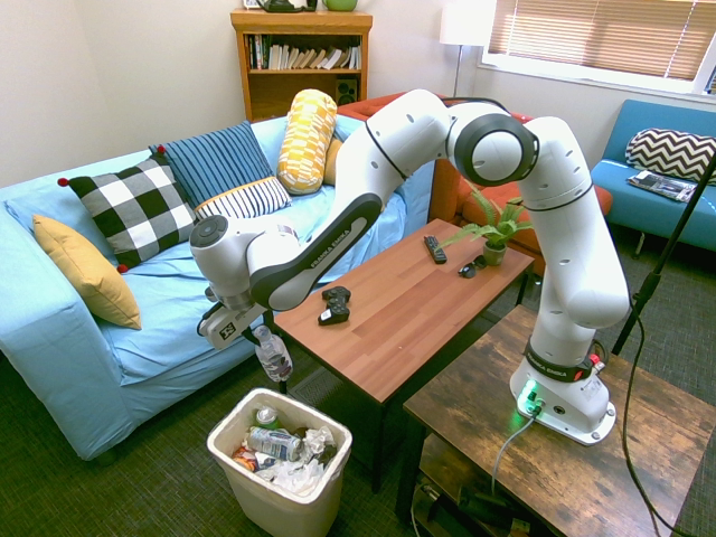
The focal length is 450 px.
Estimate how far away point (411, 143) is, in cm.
65.5
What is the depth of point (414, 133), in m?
0.650
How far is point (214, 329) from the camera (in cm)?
82.4
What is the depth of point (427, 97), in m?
0.651
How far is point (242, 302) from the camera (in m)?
0.815
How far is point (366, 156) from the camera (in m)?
0.667
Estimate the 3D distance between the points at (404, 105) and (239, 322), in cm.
50.7
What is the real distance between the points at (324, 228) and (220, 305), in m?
0.283
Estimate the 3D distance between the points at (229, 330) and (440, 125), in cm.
53.6
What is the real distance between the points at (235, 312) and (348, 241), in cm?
29.5
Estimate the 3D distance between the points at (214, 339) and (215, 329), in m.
0.024
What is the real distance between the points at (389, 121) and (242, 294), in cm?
39.5
